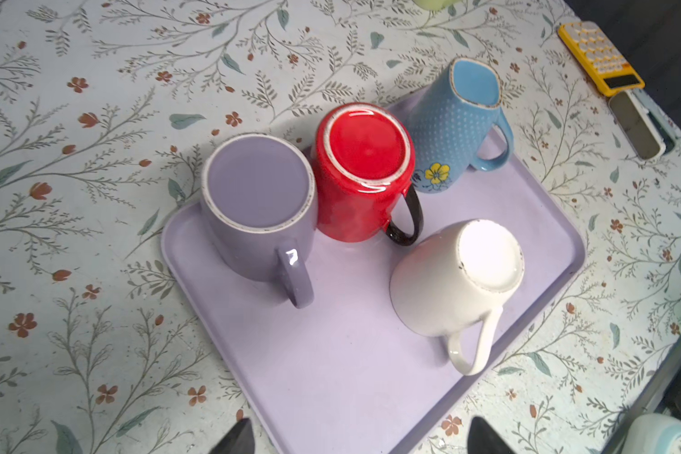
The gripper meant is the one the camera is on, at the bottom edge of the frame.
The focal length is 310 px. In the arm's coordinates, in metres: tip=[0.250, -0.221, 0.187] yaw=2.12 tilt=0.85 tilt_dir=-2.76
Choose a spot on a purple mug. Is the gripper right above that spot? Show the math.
Purple mug: pixel (258, 176)
Spot straight below the gripper: (317, 406)
Error right in the picture ≈ -0.053 m
Error up in the picture ≈ 0.140 m
Picture right, in the arm's axes = (cos(yaw), sin(yaw)) = (cos(2.12), sin(2.12)) = (-0.522, 0.853)
Picture up, in the arm's axes = (-sin(yaw), cos(yaw)) = (-0.853, -0.522)
Move = error right * picture right + error up * picture up = -0.053 * (-0.522, 0.853) + 0.140 * (-0.853, -0.522) = (-0.092, -0.118) m
New position = tip + move = (0.250, -0.221) + (-0.092, -0.118) = (0.158, -0.339) m
Distance to move = sqrt((-0.092)^2 + (-0.118)^2) = 0.150 m
Lined up (within 0.02 m)? 0.150 >= 0.02, so no
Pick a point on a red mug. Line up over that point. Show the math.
Red mug: pixel (364, 148)
Spot straight below the gripper: (317, 406)
Error right in the picture ≈ 0.022 m
Error up in the picture ≈ 0.176 m
Picture right, in the arm's axes = (cos(yaw), sin(yaw)) = (cos(2.12), sin(2.12)) = (-0.522, 0.853)
Picture up, in the arm's axes = (-sin(yaw), cos(yaw)) = (-0.853, -0.522)
Move = error right * picture right + error up * picture up = 0.022 * (-0.522, 0.853) + 0.176 * (-0.853, -0.522) = (-0.162, -0.073) m
New position = tip + move = (0.250, -0.221) + (-0.162, -0.073) = (0.088, -0.294) m
Distance to move = sqrt((-0.162)^2 + (-0.073)^2) = 0.178 m
Lined up before the move (within 0.02 m)? 0.178 >= 0.02, so no
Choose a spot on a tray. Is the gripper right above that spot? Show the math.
Tray: pixel (348, 384)
Spot straight below the gripper: (317, 406)
Error right in the picture ≈ 0.027 m
Error up in the picture ≈ 0.016 m
Picture right, in the arm's axes = (cos(yaw), sin(yaw)) = (cos(2.12), sin(2.12)) = (-0.522, 0.853)
Picture up, in the arm's axes = (-sin(yaw), cos(yaw)) = (-0.853, -0.522)
Move = error right * picture right + error up * picture up = 0.027 * (-0.522, 0.853) + 0.016 * (-0.853, -0.522) = (-0.028, 0.015) m
New position = tip + move = (0.250, -0.221) + (-0.028, 0.015) = (0.222, -0.206) m
Distance to move = sqrt((-0.028)^2 + 0.015^2) = 0.032 m
Lined up (within 0.02 m)? 0.032 >= 0.02, so no
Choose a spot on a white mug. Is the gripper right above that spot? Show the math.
White mug: pixel (457, 277)
Spot straight below the gripper: (317, 406)
Error right in the picture ≈ 0.084 m
Error up in the picture ≈ 0.078 m
Picture right, in the arm's axes = (cos(yaw), sin(yaw)) = (cos(2.12), sin(2.12)) = (-0.522, 0.853)
Picture up, in the arm's axes = (-sin(yaw), cos(yaw)) = (-0.853, -0.522)
Move = error right * picture right + error up * picture up = 0.084 * (-0.522, 0.853) + 0.078 * (-0.853, -0.522) = (-0.110, 0.031) m
New position = tip + move = (0.250, -0.221) + (-0.110, 0.031) = (0.140, -0.190) m
Distance to move = sqrt((-0.110)^2 + 0.031^2) = 0.114 m
Lined up (within 0.02 m)? 0.114 >= 0.02, so no
